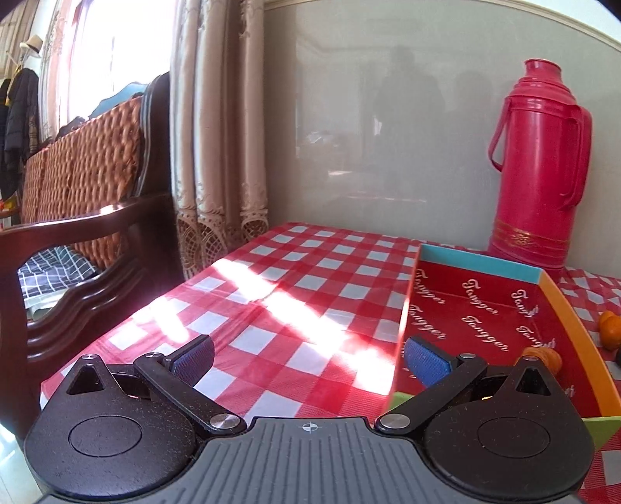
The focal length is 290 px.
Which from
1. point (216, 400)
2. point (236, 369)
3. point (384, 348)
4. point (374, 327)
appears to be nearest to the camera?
point (216, 400)

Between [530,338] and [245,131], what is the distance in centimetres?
59.4

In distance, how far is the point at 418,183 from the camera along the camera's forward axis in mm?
523

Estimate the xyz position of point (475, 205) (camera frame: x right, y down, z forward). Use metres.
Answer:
(0.320, -0.122, 0.490)

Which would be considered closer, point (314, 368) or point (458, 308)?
point (314, 368)

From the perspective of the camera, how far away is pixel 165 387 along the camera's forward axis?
7.1 centimetres

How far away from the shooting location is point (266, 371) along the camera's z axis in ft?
0.712

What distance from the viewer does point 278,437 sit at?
56mm

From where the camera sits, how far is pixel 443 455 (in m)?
0.046

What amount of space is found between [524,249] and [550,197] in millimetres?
91

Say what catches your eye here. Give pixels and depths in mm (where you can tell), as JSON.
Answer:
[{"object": "carved wooden sofa", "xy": [89, 240]}, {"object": "red thermos", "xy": [539, 166], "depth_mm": 300}, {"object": "checked tablecloth", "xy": [294, 278], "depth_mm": 369}]

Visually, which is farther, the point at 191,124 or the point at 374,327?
the point at 191,124

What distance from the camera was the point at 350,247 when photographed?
1.562 feet

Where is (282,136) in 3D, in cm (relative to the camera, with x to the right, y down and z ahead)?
(-6.2, -29.2, 59.6)

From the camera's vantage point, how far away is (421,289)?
337 mm

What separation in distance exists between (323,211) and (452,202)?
10.76 inches

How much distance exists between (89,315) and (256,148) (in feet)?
1.660

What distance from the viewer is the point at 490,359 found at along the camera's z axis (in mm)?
219
